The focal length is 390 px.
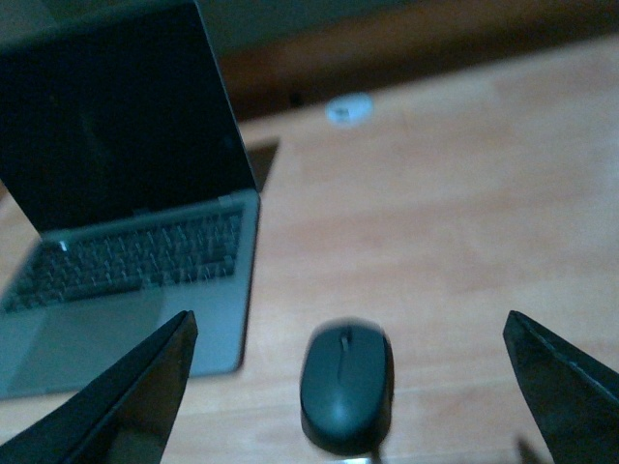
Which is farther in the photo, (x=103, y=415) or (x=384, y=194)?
(x=384, y=194)

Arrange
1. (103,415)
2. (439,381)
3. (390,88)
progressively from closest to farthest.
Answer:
(103,415) → (439,381) → (390,88)

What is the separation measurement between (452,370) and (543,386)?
0.614ft

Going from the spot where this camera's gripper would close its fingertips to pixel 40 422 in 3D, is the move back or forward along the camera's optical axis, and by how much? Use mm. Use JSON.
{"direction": "back", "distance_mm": 37}

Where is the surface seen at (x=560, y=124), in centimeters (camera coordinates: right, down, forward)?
(26.1, -11.7, 39.7)

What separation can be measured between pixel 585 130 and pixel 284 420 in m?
0.39

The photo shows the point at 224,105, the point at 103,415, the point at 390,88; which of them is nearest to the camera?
the point at 103,415

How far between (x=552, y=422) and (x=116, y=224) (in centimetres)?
46.6

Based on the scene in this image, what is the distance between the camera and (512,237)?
0.32 meters

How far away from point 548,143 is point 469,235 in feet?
0.48

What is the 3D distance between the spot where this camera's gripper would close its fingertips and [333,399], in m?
0.16

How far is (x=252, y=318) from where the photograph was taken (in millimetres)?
328

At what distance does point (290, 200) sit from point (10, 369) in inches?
12.02

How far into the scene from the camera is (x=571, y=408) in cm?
7.8

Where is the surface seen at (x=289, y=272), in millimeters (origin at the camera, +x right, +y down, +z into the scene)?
(-19, 32, 353)

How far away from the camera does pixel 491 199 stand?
1.155ft

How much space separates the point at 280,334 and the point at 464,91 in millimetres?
382

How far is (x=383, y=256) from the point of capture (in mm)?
339

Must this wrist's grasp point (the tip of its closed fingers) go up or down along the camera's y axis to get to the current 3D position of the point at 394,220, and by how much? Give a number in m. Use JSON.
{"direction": "up", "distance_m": 0.037}

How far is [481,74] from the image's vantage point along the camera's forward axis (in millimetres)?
497

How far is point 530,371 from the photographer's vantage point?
90 millimetres

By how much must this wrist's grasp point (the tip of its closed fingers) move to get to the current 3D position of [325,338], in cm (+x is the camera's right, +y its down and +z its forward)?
(0.3, 5.2, 18.2)

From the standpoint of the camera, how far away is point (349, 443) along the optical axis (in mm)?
227

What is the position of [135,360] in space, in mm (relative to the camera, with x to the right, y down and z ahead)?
(-35, 25, 78)

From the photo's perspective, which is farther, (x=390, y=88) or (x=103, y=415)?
(x=390, y=88)

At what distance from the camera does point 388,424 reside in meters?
0.24

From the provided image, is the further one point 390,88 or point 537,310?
point 390,88
